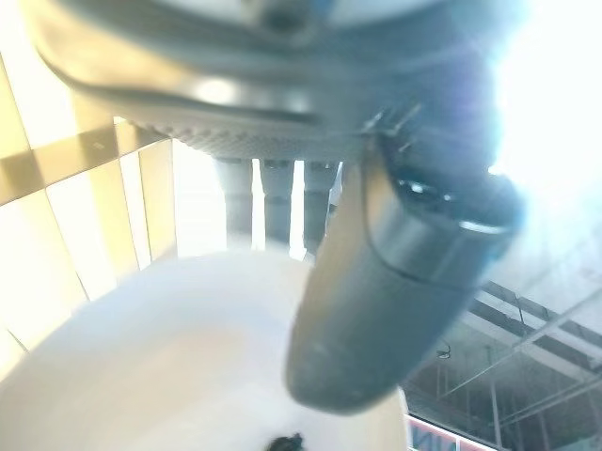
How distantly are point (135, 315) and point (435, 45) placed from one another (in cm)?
8.1

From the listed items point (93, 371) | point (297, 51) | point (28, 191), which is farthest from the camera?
point (28, 191)

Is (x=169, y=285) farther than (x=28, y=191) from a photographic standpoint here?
No

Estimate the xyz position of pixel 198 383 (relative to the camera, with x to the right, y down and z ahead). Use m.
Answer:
(-0.030, 0.037, 0.074)

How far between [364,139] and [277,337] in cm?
5.6

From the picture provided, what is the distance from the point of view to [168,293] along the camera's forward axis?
0.240 ft

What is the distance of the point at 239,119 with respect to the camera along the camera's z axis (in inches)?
1.72

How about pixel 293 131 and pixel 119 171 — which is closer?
pixel 293 131

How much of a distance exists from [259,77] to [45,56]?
0.029 meters

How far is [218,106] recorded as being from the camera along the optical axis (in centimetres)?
4.1

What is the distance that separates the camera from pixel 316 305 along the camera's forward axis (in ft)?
0.194

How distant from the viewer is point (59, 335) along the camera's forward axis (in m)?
0.062

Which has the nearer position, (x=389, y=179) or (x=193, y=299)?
(x=389, y=179)

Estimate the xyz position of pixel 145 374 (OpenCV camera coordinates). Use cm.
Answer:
(-4.1, 3.3, 7.0)

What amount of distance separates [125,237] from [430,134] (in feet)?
3.049

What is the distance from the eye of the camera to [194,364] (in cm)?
7.5

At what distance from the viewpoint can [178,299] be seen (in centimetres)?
7.4

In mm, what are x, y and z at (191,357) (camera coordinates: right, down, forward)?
(-32, 31, 75)

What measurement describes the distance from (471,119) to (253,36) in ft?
0.113

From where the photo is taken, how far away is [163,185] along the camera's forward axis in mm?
825

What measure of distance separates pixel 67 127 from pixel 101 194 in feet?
0.548

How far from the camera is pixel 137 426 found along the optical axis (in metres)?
0.067

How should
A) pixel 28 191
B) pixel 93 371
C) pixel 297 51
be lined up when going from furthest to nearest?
pixel 28 191, pixel 93 371, pixel 297 51
